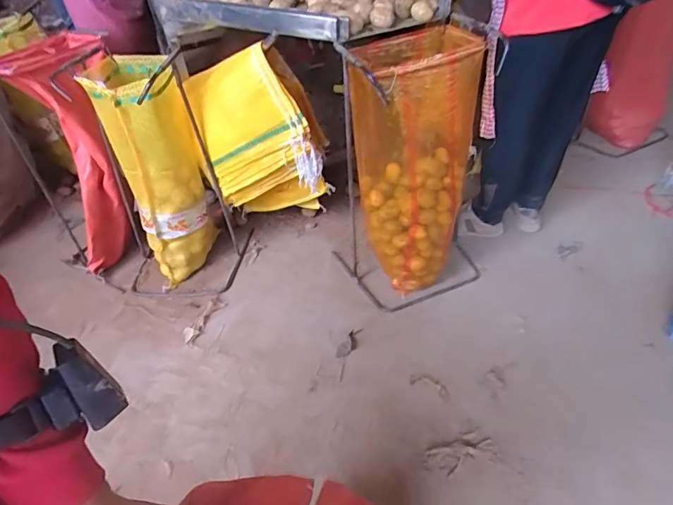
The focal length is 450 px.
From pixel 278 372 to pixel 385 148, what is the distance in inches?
27.29

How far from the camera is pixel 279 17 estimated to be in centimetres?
110.8

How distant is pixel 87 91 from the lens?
120.9cm

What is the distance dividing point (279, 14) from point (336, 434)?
41.70 inches

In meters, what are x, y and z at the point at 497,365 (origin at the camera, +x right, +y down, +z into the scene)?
(0.431, 0.303, 1.202)

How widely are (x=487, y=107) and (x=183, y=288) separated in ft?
3.727

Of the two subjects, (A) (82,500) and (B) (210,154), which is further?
(B) (210,154)

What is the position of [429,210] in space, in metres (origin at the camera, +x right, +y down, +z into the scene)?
(0.258, -0.116, 1.239)

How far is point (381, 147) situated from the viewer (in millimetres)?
1208

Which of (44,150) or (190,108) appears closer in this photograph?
(190,108)

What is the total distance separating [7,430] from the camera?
0.309 meters

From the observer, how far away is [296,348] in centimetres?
132.4

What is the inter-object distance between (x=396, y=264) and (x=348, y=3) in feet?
2.410

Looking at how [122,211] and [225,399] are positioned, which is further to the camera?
[122,211]

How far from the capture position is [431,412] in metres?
1.116

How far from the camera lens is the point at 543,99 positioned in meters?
1.269

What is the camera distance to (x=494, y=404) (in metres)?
1.118

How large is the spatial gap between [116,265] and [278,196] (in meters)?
0.652

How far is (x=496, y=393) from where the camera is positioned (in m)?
1.138

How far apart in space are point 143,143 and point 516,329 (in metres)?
1.196

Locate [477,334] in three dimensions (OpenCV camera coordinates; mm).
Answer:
(405, 237, 1293)

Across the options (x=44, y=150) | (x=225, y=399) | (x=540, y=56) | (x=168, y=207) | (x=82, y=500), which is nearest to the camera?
(x=82, y=500)

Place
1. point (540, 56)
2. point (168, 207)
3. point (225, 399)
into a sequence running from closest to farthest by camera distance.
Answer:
point (540, 56), point (225, 399), point (168, 207)
